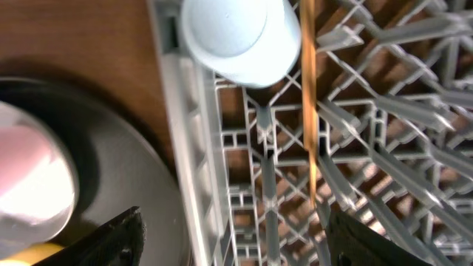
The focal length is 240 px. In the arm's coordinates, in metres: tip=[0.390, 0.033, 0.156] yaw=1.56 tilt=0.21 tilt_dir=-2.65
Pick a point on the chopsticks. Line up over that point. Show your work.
Chopsticks: at (310, 96)
Spot straight below the gripper: (250, 131)
Offset right in the image ~ 0.052 m
Offset up in the image ~ 0.037 m
Image right, in the arm's axes = (cos(yaw), sin(yaw)) = (cos(1.56), sin(1.56)) = (0.011, 1.000)
Image up, in the arm's axes = (-sin(yaw), cos(yaw)) = (-1.000, 0.011)
Move = offset right * image right + offset up * image up = 0.052 * (0.011, 1.000) + 0.037 * (-1.000, 0.011) = (-0.036, 0.052) m
Goal = tip + move = (0.390, 0.033) + (-0.036, 0.052) = (0.354, 0.085) m
Length of the move = sqrt((-0.036)**2 + 0.052**2) = 0.063 m
Lined up to begin with (within 0.02 m)? 0.063 >= 0.02, so no
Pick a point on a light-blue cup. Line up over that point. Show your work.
Light-blue cup: at (240, 33)
Spot straight below the gripper: (250, 131)
Offset right in the image ~ -0.003 m
Offset up in the image ~ 0.077 m
Image right, in the arm's axes = (cos(yaw), sin(yaw)) = (cos(1.56), sin(1.56)) = (0.011, 1.000)
Image up, in the arm's axes = (-sin(yaw), cos(yaw)) = (-1.000, 0.011)
Move = offset right * image right + offset up * image up = -0.003 * (0.011, 1.000) + 0.077 * (-1.000, 0.011) = (-0.077, -0.002) m
Goal = tip + move = (0.390, 0.033) + (-0.077, -0.002) = (0.313, 0.031) m
Length of the move = sqrt((-0.077)**2 + (-0.002)**2) = 0.077 m
Lined up to begin with (within 0.02 m)? 0.077 >= 0.02, so no
